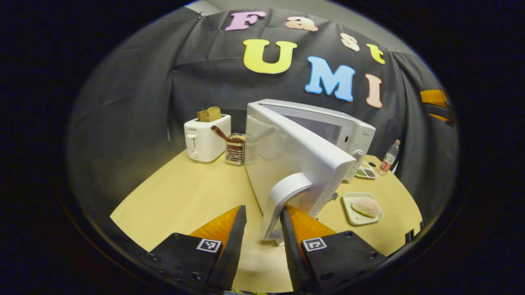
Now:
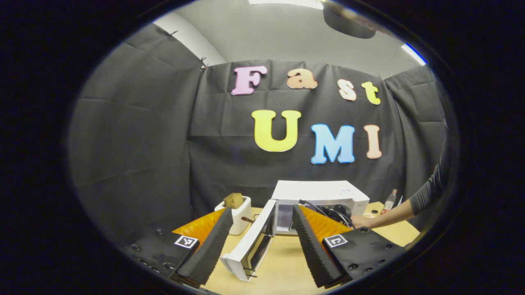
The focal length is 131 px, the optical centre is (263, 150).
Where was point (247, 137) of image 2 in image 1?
[236, 59]
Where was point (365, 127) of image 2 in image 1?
[366, 75]
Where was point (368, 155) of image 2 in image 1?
[368, 100]
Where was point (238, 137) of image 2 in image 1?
[225, 60]
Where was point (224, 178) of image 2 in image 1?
[205, 102]
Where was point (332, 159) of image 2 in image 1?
[328, 92]
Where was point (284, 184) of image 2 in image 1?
[271, 100]
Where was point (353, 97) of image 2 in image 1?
[356, 49]
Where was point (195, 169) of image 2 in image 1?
[176, 97]
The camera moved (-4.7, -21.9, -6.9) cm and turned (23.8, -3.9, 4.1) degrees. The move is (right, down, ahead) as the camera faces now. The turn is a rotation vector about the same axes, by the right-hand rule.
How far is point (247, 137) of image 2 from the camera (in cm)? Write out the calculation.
In image 1: (236, 59)
Lens distortion: too large to triangulate
Depth by eye ≈ 91.2 cm
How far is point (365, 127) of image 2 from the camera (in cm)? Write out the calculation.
In image 1: (366, 75)
Lens distortion: too large to triangulate
Depth by eye ≈ 82.1 cm
